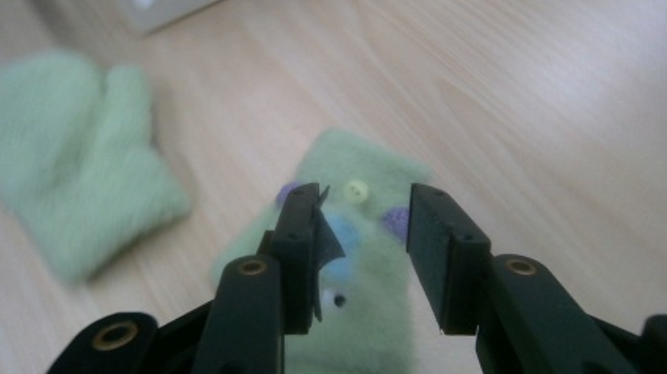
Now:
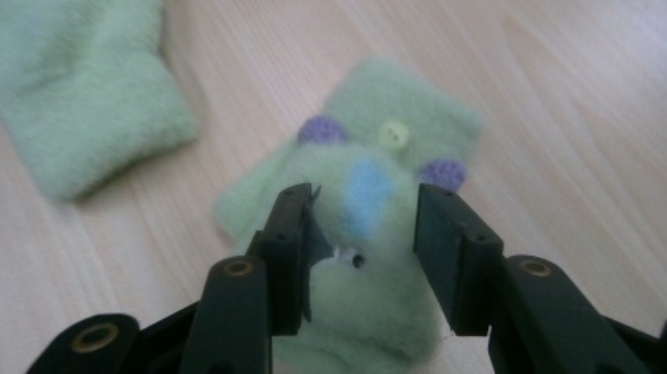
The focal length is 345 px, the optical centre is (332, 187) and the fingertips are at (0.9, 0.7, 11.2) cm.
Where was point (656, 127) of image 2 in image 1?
[572, 155]
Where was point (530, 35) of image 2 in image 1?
[461, 92]
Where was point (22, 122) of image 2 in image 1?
[39, 217]
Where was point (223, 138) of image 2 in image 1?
[213, 208]
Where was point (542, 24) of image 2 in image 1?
[470, 82]
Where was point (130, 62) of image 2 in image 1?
[128, 155]
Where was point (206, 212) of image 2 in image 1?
[202, 274]
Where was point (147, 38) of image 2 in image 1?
[141, 134]
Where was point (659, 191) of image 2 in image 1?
[586, 209]
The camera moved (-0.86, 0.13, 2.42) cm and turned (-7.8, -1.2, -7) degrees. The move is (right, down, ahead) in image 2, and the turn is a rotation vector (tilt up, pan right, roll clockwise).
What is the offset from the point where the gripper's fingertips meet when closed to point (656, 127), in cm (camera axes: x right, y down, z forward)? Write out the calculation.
Match in image 1: (572, 155)
Lens distortion: small
With the camera's turn undone = (572, 155) rotated by (7.8, 1.2, 7) degrees = (592, 137)
Parallax in x = 592 − 656 = -64 px
Pixels from centre = 592 − 332 = 260 px
Depth = (focal length × move right − pixels from centre × move ahead) / parallax = (345 × (-0.86) − 260 × 2.42) / (-64) = (-296.7 − 629.2) / (-64) = -925.9 / (-64) = 14.5 cm
Right of the camera = (x − centre x) × depth / focal length = (656 − 332) × 14.5 / 345 = 13.6 cm
Down from the camera = (y − centre y) × depth / focal length = (127 − 187) × 14.5 / 345 = -2.5 cm
Offset = (right, down, depth) − fingertips = (13.6, -2.5, 14.5) − (0.9, 0.7, 11.2) = (12.7, -3.2, 3.3) cm
Between the fingers? no
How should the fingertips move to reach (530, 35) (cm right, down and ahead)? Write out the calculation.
Match in image 1: (461, 92)
Lens distortion: small
With the camera's turn undone = (461, 92) rotated by (7.8, 1.2, 7) degrees = (490, 56)
Parallax in x = 490 − 530 = -40 px
Pixels from centre = 490 − 332 = 158 px
Depth = (focal length × move right − pixels from centre × move ahead) / parallax = (345 × (-0.86) − 158 × 2.42) / (-40) = (-296.7 − 382.36) / (-40) = -679.06 / (-40) = 17.0 cm
Right of the camera = (x − centre x) × depth / focal length = (530 − 332) × 17.0 / 345 = 9.8 cm
Down from the camera = (y − centre y) × depth / focal length = (35 − 187) × 17.0 / 345 = -7.5 cm
Offset = (right, down, depth) − fingertips = (9.8, -7.5, 17.0) − (0.9, 0.7, 11.2) = (8.9, -8.2, 5.8) cm
Between the fingers? no
